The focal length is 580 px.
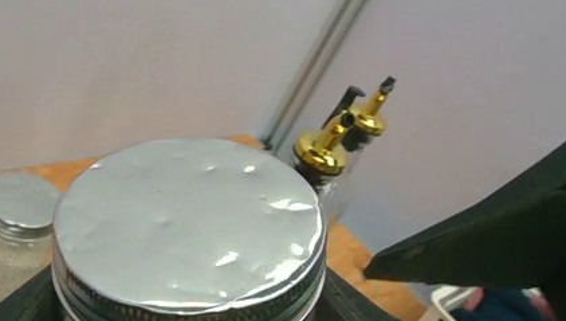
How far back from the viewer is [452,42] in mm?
806

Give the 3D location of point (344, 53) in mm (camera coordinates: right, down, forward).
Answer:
(88, -159, 899)

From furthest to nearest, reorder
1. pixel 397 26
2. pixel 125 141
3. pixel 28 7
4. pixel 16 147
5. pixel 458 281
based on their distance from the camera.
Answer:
1. pixel 397 26
2. pixel 125 141
3. pixel 16 147
4. pixel 28 7
5. pixel 458 281

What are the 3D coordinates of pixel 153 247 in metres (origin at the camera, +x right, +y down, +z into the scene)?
(-0.025, 0.017, 0.107)

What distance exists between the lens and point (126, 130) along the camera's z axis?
0.716 meters

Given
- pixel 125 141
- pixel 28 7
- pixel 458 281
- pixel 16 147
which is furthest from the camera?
pixel 125 141

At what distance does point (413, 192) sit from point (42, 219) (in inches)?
23.67

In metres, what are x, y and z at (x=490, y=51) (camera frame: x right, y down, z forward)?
(0.258, -0.136, 0.781)

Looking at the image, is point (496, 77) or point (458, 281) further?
point (496, 77)

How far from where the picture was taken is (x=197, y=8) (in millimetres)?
666

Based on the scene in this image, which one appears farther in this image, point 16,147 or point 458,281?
point 16,147

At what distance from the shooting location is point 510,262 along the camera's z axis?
0.705ft

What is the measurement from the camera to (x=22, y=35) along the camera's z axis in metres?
0.517

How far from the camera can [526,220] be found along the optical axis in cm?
20.0

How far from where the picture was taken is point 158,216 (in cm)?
11.4

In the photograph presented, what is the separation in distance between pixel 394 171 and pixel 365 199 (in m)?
0.067

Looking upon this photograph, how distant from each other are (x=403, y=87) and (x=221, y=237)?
770mm

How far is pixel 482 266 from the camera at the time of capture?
0.211 m

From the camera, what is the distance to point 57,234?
4.21 inches

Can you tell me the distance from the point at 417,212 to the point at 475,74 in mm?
206

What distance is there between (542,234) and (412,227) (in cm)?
67.8

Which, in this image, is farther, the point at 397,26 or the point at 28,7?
the point at 397,26

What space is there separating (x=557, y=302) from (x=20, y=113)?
0.517m
